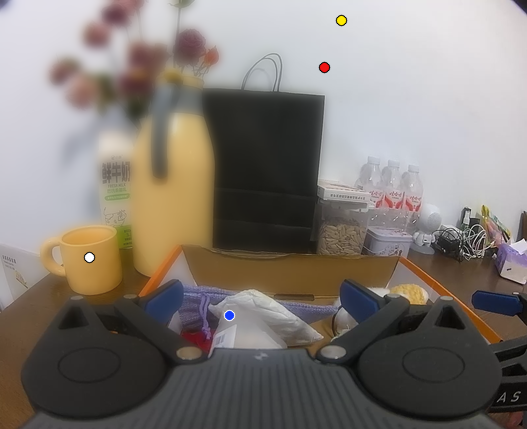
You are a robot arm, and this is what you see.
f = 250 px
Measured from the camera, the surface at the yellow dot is 462 mm away.
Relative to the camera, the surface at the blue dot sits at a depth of 185 mm.
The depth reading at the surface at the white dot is 261 mm.
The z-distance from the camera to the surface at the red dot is 501 mm.
